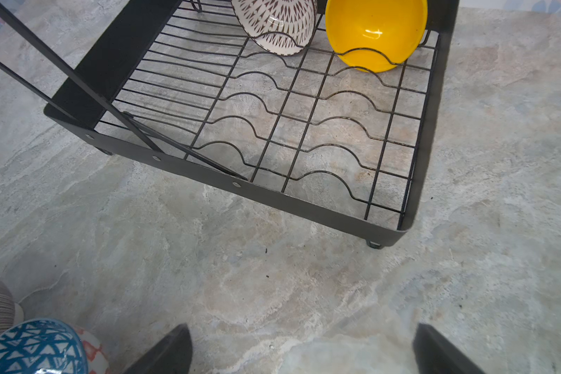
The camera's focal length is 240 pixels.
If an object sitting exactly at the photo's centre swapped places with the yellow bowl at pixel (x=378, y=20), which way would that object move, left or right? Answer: right
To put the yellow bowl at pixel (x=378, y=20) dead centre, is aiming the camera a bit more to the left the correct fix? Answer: no
